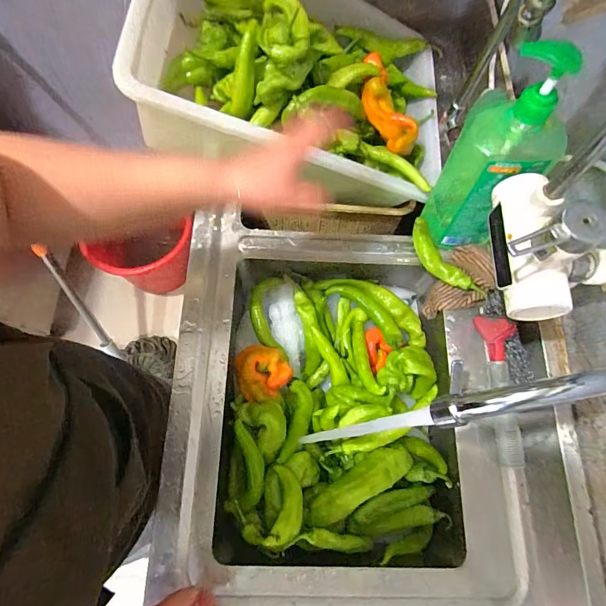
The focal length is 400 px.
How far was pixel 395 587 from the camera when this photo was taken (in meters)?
0.463

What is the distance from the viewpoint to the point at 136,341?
1.298 m

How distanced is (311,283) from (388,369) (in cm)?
18.5

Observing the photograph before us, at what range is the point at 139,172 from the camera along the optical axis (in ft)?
1.184

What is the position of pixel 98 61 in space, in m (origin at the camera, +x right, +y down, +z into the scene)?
(-0.477, -0.562, 0.922)

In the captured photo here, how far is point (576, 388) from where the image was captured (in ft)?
0.835

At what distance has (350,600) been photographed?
0.455 meters

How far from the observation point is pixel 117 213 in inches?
15.06

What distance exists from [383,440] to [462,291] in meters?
0.243

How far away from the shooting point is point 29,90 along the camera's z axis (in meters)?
0.984

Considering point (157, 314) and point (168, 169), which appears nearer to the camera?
point (168, 169)

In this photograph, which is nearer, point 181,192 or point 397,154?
point 181,192

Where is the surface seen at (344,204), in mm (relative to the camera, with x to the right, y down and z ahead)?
(68, -163, 656)

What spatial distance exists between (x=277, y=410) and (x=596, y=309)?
412mm

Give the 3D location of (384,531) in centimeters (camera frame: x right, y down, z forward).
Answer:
(11.5, 32.5, 56.3)

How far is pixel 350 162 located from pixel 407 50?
33.2 centimetres

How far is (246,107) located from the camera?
609mm

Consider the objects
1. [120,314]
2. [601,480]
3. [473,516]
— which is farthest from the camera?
[120,314]

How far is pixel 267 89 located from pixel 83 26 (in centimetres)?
59.7

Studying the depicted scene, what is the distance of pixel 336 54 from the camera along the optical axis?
2.160 ft

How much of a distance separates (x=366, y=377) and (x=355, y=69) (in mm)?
460

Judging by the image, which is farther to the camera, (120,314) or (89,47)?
(120,314)

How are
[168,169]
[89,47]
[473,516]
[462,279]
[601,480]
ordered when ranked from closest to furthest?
[168,169]
[601,480]
[473,516]
[462,279]
[89,47]
